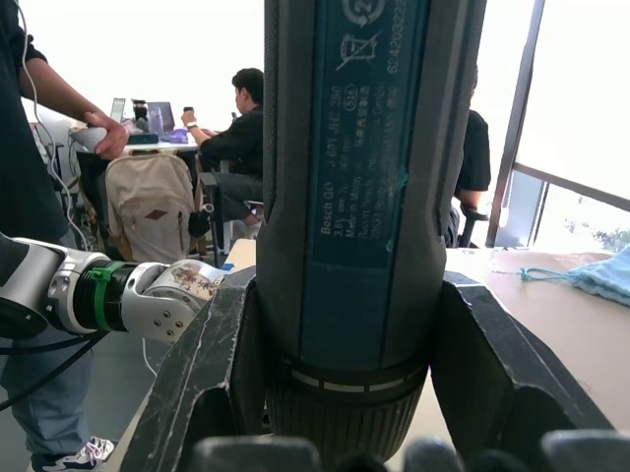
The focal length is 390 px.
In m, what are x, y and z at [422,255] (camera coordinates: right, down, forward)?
(0.018, 0.004, 0.067)

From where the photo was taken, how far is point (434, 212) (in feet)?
0.215

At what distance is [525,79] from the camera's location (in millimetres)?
1332

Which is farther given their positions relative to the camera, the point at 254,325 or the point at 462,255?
the point at 462,255

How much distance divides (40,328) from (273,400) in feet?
0.993

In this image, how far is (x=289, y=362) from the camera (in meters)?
0.077

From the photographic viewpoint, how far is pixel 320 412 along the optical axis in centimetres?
7.9

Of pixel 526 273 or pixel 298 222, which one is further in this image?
pixel 526 273

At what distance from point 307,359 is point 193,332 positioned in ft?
0.073

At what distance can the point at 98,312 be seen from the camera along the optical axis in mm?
299

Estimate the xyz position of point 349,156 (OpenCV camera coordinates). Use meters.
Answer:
(0.005, -0.012, 0.060)

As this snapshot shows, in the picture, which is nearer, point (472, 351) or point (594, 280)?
point (472, 351)

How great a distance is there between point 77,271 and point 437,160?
323 millimetres

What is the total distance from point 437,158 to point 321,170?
0.019 metres

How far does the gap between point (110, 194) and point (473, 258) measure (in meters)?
1.073

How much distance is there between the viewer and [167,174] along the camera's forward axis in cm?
124.7

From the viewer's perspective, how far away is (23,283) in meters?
0.290

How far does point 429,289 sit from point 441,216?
14 mm

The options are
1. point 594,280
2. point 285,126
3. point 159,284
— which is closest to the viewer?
point 285,126

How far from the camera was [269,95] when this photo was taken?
0.063m

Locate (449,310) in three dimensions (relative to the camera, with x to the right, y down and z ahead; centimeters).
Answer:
(2.6, 1.5, 7.6)

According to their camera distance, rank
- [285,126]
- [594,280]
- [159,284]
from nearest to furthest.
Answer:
1. [285,126]
2. [159,284]
3. [594,280]

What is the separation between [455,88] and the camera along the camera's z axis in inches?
2.37
